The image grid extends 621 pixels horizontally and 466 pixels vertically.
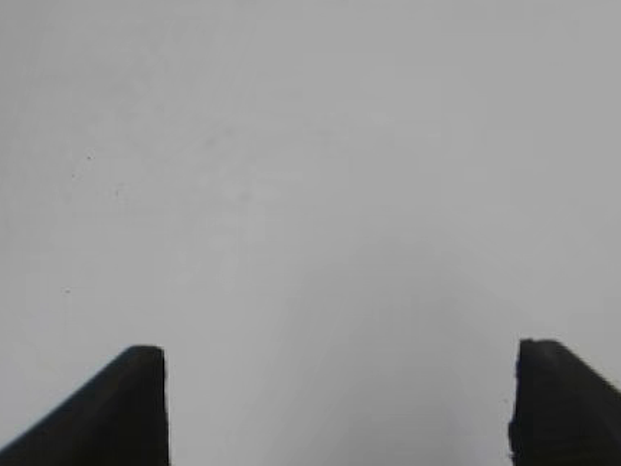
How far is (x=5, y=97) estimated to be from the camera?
19.55 inches

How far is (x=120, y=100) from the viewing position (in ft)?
1.627

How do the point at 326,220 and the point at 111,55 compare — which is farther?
the point at 111,55

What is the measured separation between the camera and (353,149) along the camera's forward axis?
46.9 cm

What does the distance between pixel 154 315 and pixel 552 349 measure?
0.307m

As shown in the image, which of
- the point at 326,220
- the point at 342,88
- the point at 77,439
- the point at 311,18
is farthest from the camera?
the point at 311,18

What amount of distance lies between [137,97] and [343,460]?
0.290 meters

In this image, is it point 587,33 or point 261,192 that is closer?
point 261,192

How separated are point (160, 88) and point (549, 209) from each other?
0.276 m

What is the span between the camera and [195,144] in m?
0.470

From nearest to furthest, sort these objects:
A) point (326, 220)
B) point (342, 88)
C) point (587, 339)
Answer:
point (587, 339) < point (326, 220) < point (342, 88)

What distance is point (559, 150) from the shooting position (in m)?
0.469

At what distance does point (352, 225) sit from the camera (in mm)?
429

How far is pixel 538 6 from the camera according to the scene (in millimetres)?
565

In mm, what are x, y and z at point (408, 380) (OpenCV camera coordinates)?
(51, 77, 367)

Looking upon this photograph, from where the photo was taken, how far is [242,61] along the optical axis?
52.1 centimetres

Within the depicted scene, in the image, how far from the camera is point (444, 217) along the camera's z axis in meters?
0.434

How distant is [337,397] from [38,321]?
166mm

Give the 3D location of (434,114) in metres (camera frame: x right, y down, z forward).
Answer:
(0.086, -0.082, 0.489)

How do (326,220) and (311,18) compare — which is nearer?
(326,220)

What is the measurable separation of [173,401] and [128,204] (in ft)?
0.446

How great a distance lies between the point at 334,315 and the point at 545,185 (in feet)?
0.552

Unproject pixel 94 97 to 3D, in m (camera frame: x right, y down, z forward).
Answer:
(-0.147, -0.092, 0.498)
